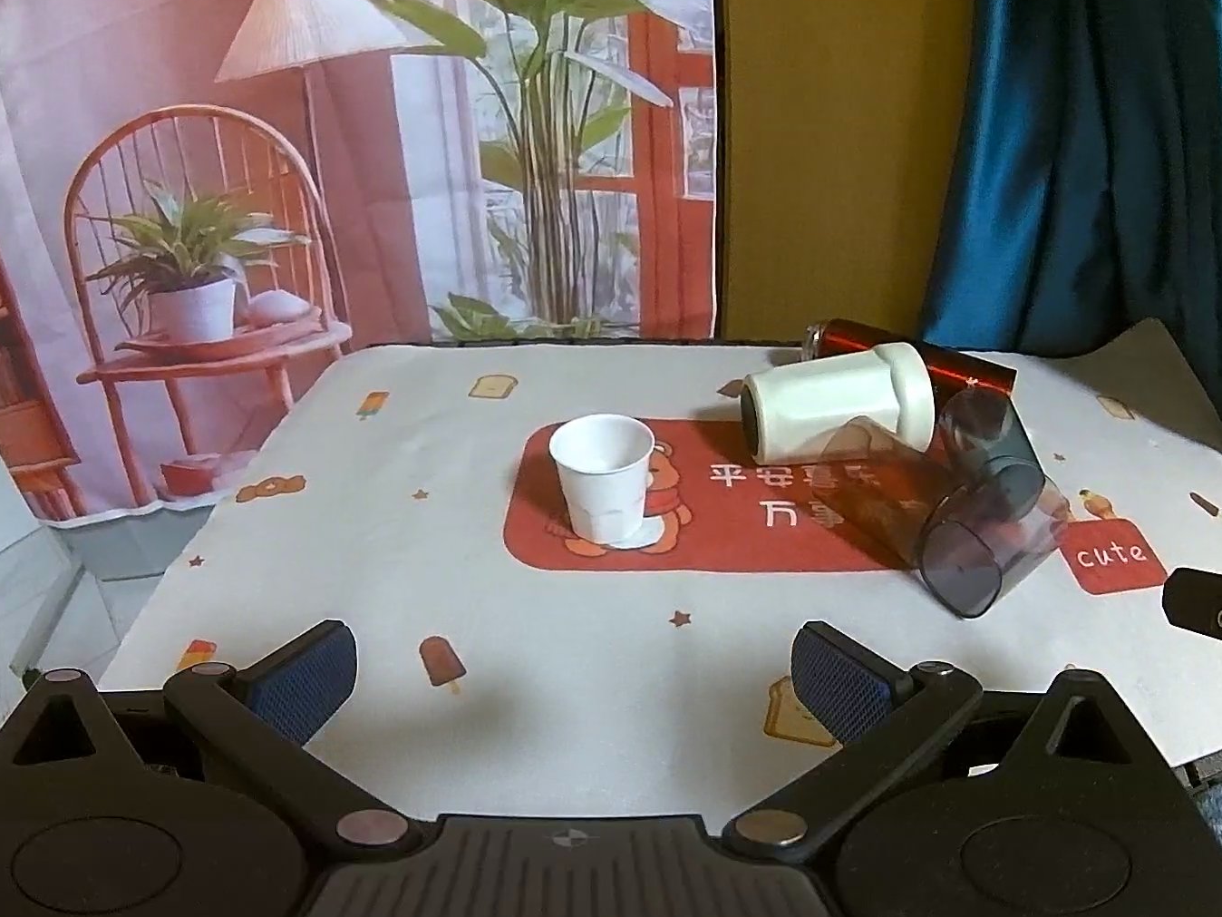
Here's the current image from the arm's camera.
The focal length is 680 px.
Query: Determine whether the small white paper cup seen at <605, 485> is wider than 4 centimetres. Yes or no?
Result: yes
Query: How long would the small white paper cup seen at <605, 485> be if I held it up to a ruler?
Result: 8 centimetres end to end.
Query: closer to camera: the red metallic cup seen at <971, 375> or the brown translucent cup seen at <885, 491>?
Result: The brown translucent cup sits closer.
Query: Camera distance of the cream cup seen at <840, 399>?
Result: Maybe 45 centimetres.
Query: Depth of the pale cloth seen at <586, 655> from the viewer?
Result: It's 37 centimetres away.
